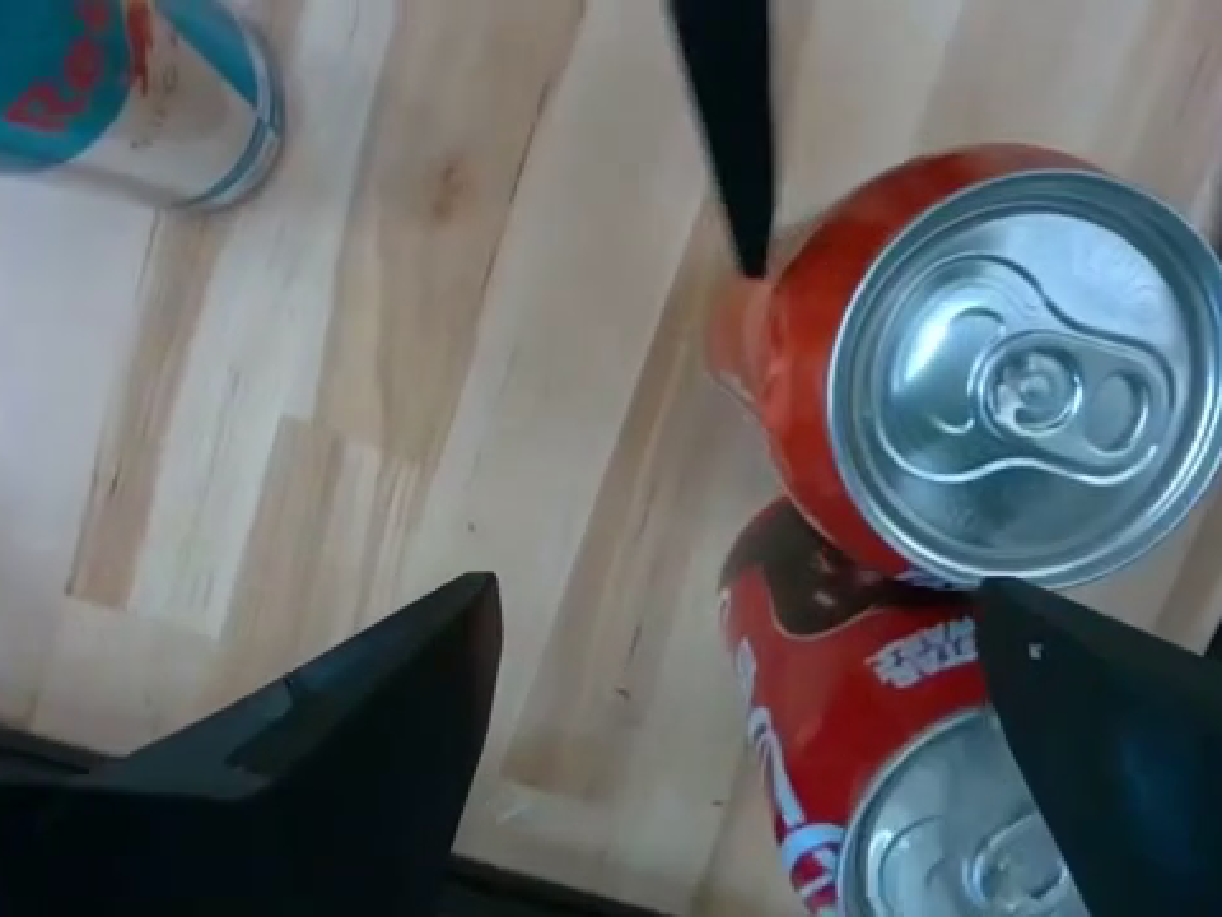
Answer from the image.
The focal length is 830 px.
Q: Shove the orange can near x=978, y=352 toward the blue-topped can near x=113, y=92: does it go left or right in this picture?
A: left
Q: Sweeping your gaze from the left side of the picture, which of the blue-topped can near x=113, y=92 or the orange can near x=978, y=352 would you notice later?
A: the orange can
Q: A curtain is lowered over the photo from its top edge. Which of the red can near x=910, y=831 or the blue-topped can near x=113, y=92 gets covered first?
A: the blue-topped can
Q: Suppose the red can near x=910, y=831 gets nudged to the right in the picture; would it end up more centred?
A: no
